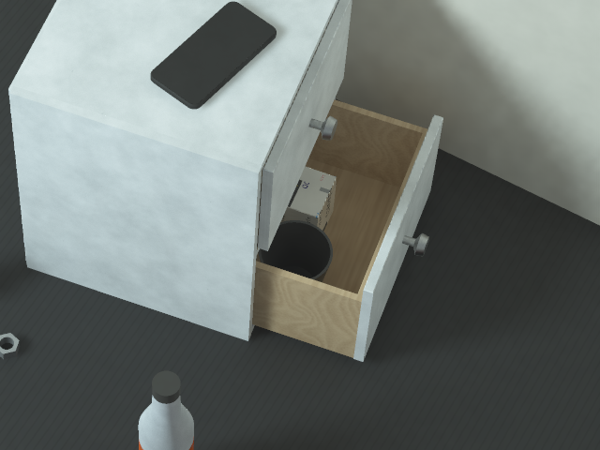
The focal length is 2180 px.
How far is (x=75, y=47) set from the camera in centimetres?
235.8

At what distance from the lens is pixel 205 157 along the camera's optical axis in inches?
90.12

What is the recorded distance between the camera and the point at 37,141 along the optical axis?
2377 mm

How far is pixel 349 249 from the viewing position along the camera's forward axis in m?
2.63

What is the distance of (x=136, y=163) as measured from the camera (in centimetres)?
234.4

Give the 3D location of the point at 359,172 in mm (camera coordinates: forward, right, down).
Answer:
(2688, 74, -65)

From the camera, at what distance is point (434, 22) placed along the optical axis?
2553 mm

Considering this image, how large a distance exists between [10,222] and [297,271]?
1.166ft

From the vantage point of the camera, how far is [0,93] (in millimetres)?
2749

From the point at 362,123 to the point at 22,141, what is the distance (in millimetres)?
439

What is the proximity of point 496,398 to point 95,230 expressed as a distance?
507 millimetres

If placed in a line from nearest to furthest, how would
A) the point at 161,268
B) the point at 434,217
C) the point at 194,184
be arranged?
the point at 194,184 < the point at 161,268 < the point at 434,217

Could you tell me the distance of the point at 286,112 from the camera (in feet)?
7.64

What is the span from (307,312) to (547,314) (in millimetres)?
306

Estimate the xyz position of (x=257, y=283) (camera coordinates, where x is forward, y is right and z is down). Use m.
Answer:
(2.492, -0.049, 0.067)

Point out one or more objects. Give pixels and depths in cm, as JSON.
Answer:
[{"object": "nut", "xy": [11, 351], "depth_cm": 253.0}, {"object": "bottle", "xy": [166, 417], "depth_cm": 229.8}]

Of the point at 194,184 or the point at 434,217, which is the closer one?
the point at 194,184

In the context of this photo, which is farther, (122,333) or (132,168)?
(122,333)
